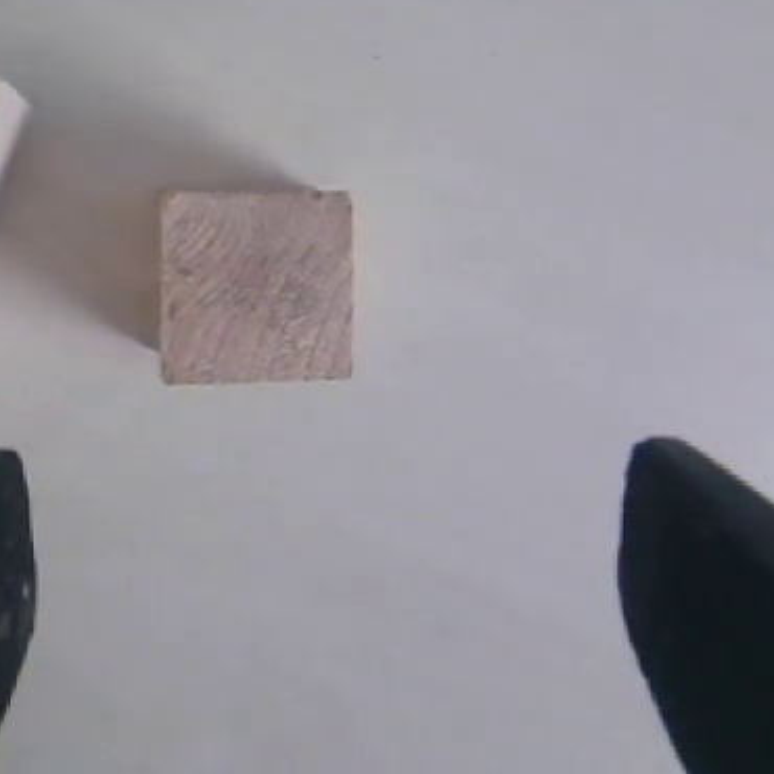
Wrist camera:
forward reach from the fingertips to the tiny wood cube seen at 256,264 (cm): 14
